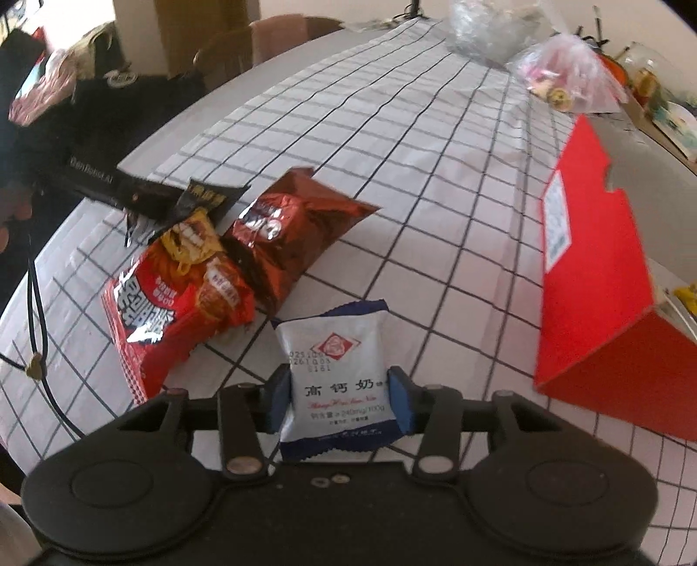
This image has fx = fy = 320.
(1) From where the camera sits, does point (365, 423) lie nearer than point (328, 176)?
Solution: Yes.
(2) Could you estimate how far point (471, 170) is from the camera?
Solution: 11.4 inches.
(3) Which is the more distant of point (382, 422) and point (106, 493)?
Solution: Point (382, 422).
